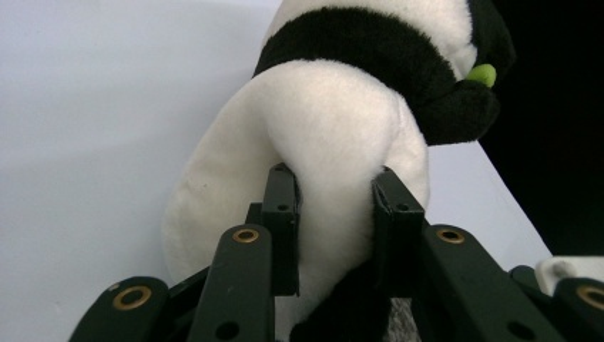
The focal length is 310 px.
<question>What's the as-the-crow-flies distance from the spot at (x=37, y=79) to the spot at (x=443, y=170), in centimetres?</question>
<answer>40.2 centimetres</answer>
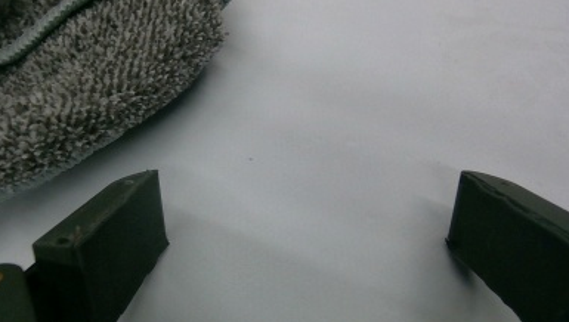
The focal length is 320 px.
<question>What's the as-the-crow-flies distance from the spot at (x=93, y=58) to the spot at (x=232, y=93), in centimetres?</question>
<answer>5.0 centimetres</answer>
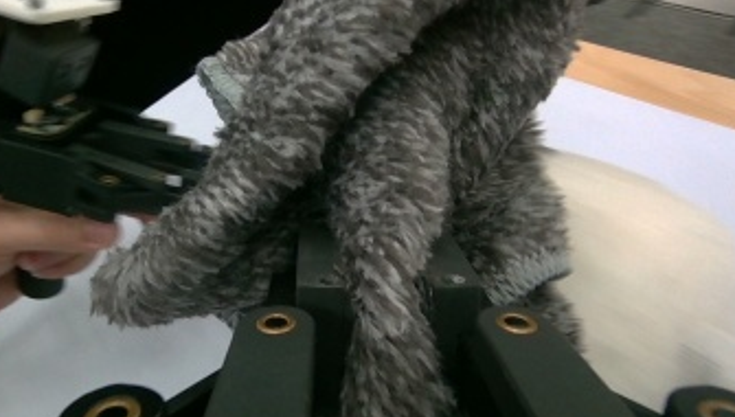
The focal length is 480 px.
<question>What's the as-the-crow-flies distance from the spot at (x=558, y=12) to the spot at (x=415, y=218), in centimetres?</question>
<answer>4.9 centimetres</answer>
